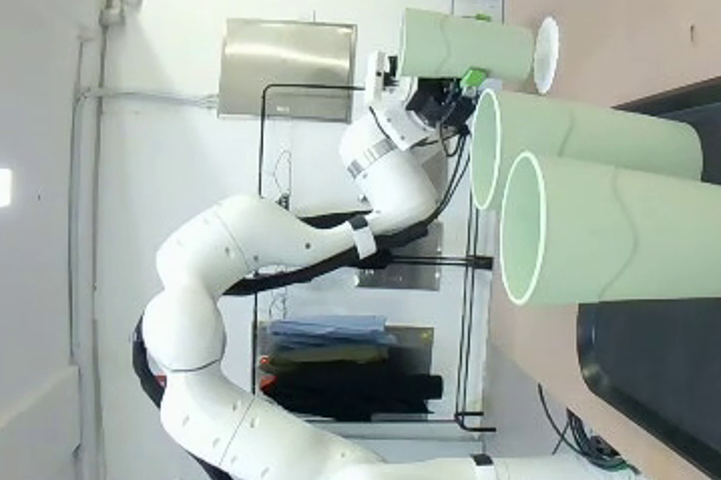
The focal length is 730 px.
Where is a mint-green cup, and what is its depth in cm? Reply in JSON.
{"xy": [589, 231], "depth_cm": 36.8}
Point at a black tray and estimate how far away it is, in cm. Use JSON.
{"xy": [697, 372], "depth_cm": 48.8}
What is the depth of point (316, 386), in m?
3.801
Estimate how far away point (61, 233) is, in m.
3.854
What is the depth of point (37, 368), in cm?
357.3
